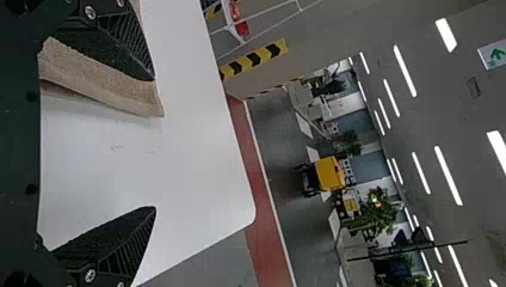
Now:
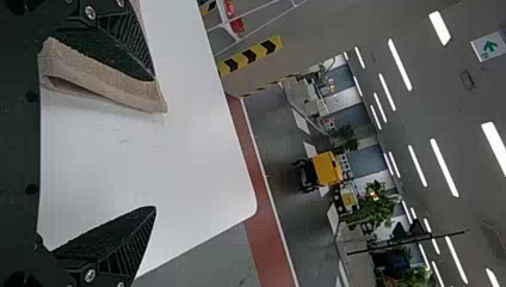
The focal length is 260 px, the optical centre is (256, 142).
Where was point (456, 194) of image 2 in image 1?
[460, 202]
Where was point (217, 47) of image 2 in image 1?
[221, 49]
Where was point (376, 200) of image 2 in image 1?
[378, 206]
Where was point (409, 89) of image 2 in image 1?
[414, 95]
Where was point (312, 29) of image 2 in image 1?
[317, 33]
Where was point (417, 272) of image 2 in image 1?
[418, 280]
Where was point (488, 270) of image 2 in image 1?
[492, 282]
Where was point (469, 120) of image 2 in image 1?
[475, 128]
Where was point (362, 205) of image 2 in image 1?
[364, 211]
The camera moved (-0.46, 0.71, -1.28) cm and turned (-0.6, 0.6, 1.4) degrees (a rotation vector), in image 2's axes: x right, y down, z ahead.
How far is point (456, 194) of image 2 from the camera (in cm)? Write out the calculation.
In image 1: (460, 202)
Lens distortion: small
Without the rotation = (460, 202) rotated by (0.6, -0.6, -1.4) degrees = (457, 194)
Shift in x = 457 - 456 = 1 px, too small to triangulate
Depth: about 524.3 cm
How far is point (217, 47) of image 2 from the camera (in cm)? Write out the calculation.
In image 1: (221, 49)
Lens distortion: small
Without the rotation = (221, 49) rotated by (0.6, -0.6, -1.4) degrees = (216, 47)
Shift in x = 216 - 217 = -1 px, too small to triangulate
Depth: about 240.2 cm
